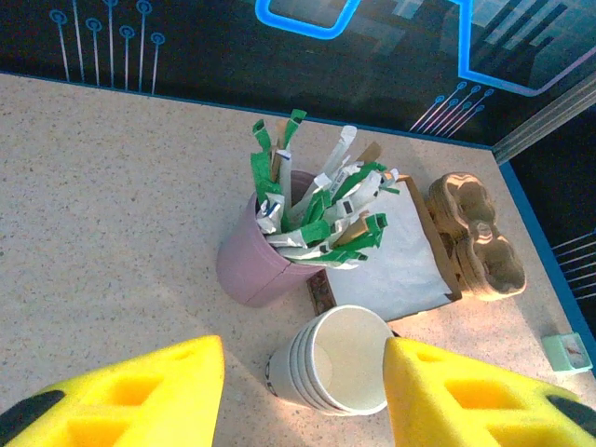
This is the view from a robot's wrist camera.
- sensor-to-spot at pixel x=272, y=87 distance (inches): 23
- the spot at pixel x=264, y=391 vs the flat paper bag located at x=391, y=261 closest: spot at pixel x=264, y=391
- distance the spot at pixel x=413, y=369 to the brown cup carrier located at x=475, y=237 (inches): 22
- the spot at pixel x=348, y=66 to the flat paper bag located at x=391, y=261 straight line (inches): 12
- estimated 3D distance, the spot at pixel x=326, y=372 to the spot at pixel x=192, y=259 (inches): 8
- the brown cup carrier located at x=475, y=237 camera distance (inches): 23
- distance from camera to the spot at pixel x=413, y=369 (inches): 3
